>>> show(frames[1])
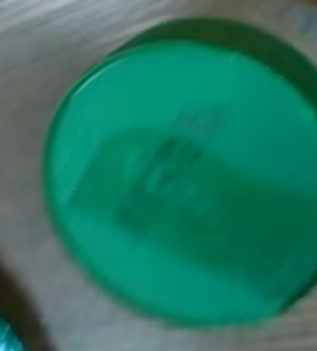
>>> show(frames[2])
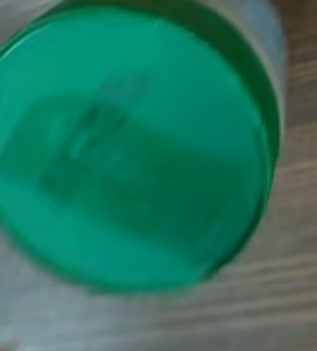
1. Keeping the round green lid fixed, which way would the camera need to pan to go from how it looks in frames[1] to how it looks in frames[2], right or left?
right
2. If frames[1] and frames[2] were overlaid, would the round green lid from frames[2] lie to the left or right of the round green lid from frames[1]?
left
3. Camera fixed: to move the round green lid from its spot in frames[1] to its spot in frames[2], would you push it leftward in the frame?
yes
